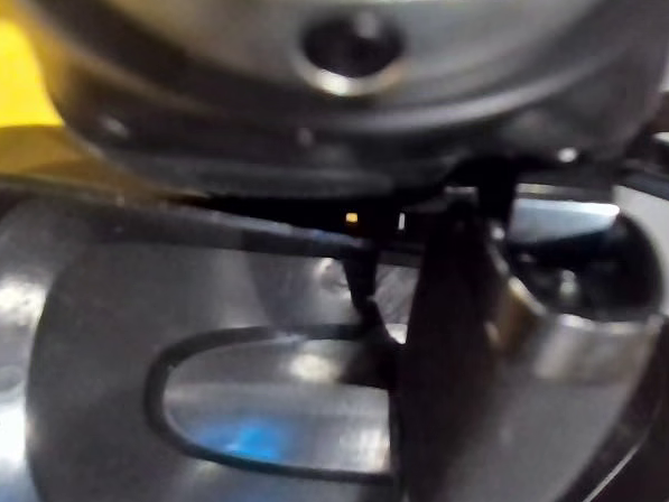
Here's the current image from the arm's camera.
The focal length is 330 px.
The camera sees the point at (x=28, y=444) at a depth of 10.2 cm.
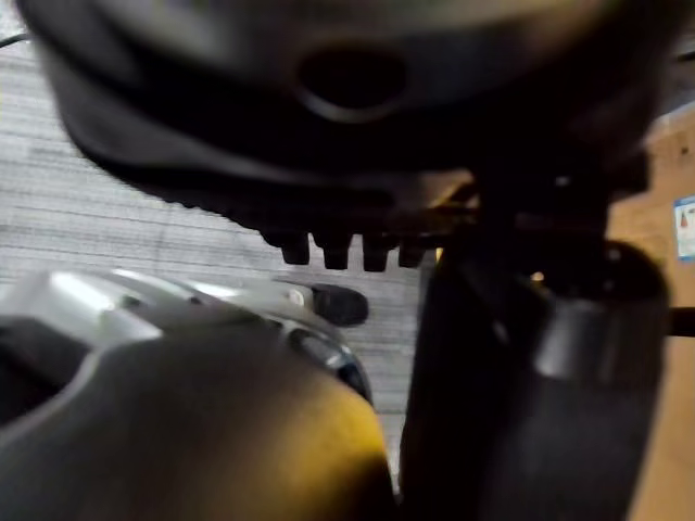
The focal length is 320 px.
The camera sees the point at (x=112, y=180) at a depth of 52.1 cm.
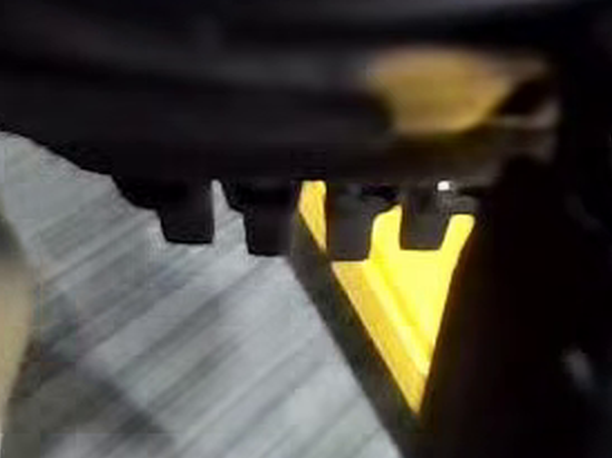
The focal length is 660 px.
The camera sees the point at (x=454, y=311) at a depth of 6.3 cm.
